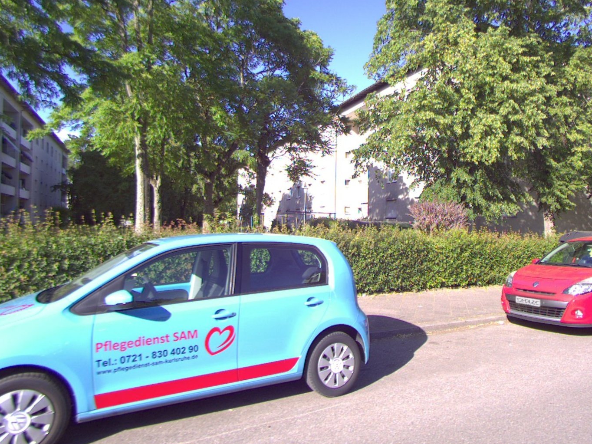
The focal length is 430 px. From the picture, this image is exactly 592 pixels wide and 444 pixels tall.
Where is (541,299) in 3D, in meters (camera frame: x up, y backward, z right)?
(-1.14, -6.33, 3.78)

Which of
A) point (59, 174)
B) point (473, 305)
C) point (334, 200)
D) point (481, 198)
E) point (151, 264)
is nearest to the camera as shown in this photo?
point (151, 264)

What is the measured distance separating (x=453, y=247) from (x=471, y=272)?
901mm

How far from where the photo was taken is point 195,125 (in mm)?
18163

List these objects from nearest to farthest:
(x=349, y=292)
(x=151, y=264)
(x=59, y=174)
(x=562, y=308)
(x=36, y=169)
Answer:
(x=151, y=264)
(x=349, y=292)
(x=562, y=308)
(x=36, y=169)
(x=59, y=174)

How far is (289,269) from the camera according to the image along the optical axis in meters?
5.21

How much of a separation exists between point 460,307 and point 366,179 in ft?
99.9

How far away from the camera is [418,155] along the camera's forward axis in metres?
20.1

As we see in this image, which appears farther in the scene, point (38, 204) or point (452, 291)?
point (38, 204)

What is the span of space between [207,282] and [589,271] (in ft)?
18.5

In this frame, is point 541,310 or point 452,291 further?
point 452,291

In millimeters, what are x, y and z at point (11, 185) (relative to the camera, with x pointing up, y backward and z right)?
(3537, -45335, -28621)

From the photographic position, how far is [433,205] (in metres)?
17.0

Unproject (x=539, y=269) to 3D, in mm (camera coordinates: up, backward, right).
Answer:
(-751, -6759, 4000)

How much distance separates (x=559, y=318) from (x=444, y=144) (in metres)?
11.8

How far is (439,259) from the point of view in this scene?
10012 mm

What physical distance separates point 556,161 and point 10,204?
4923cm

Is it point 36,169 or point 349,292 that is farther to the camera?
point 36,169

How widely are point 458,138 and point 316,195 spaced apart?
106ft

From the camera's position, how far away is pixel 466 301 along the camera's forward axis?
8.48 m

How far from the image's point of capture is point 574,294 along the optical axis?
6.00m

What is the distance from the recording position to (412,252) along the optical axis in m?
9.57

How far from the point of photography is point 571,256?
26.3 feet
